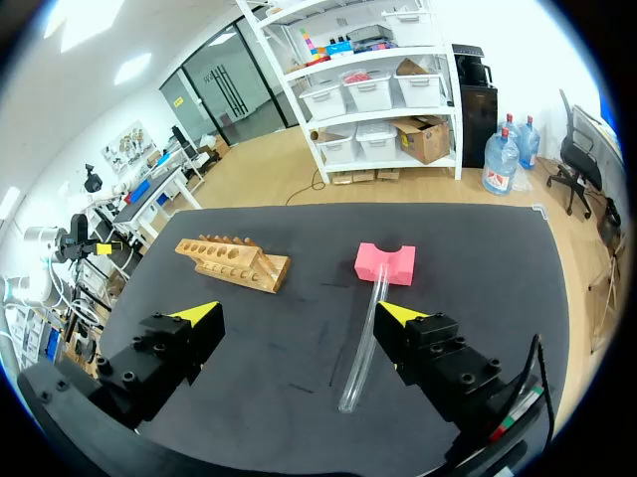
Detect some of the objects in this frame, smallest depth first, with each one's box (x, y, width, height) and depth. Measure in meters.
pink foam block: [354, 242, 61, 44], 0.250 m
wooden test tube rack: [175, 236, 116, 57], 0.300 m
white plastic bin: [394, 74, 50, 33], 0.920 m
white plastic bin: [343, 72, 49, 40], 1.073 m
white metal shelf: [307, 94, 149, 35], 1.085 m
cardboard box: [391, 116, 59, 48], 1.131 m
white plastic bin: [299, 80, 47, 39], 1.220 m
white plastic bin: [356, 121, 41, 41], 1.333 m
white metal shelf: [324, 150, 132, 23], 1.383 m
white plastic bin: [318, 123, 41, 41], 1.529 m
cardboard box: [377, 168, 23, 12], 1.531 m
cardboard box: [353, 170, 22, 13], 1.674 m
cardboard box: [330, 171, 23, 14], 1.772 m

